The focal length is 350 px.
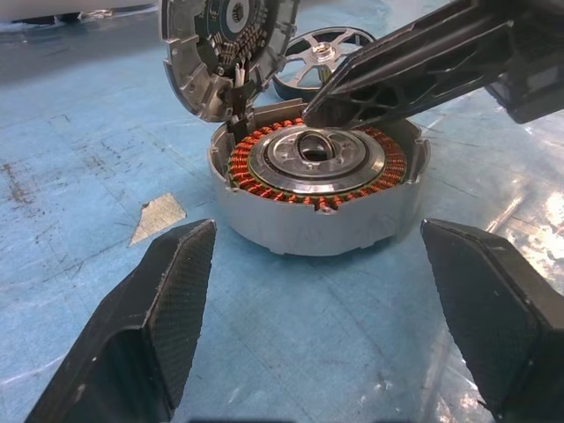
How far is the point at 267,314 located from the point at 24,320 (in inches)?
3.50

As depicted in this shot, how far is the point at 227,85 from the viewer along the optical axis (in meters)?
0.150

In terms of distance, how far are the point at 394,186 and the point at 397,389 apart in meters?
0.067

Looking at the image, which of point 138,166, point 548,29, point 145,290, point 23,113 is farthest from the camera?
point 23,113

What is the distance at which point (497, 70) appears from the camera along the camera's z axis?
0.108 meters

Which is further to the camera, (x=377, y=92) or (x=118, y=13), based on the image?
(x=118, y=13)

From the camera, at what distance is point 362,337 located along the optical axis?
0.379 feet

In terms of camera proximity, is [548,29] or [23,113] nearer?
[548,29]

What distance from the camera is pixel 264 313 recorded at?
0.403 feet

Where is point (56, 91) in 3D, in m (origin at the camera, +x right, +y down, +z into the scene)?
(-0.198, -0.107, 0.304)

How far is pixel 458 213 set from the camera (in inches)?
6.33

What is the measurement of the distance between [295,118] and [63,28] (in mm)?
501

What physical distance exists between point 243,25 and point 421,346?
13.8 centimetres

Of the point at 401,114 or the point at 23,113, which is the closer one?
the point at 401,114

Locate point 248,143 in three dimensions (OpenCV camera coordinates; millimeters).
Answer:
(-15, -32, 161)

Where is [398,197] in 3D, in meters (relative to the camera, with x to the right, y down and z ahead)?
(0.043, -0.005, 0.128)

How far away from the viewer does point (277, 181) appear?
13.5cm

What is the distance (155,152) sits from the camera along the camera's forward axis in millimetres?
214

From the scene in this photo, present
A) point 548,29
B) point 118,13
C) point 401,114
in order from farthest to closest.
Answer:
point 118,13 → point 401,114 → point 548,29

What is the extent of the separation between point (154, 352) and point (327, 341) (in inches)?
2.64

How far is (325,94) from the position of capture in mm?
129

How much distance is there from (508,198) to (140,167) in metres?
0.194

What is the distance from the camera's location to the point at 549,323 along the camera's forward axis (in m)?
0.058
